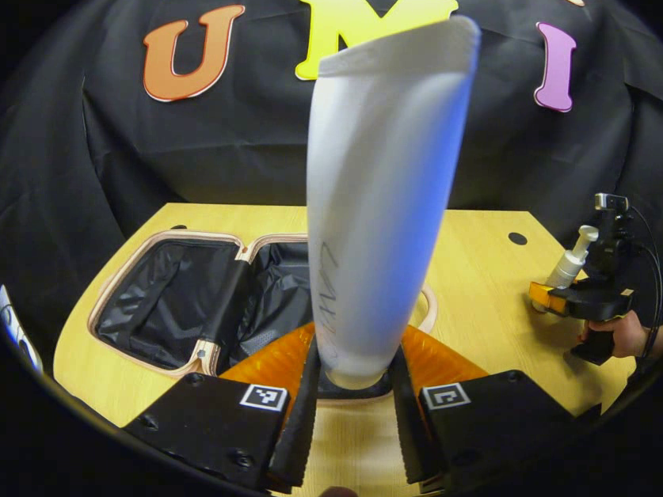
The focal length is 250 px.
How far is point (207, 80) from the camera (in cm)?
39.3
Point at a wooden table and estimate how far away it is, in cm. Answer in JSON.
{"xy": [480, 300], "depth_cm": 37.6}
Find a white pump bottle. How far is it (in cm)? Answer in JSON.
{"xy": [567, 268], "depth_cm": 28.4}
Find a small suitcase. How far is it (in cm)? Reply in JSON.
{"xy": [186, 300], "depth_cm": 28.6}
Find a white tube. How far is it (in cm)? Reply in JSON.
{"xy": [380, 197], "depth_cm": 5.4}
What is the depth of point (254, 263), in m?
0.354
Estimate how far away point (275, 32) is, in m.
0.339
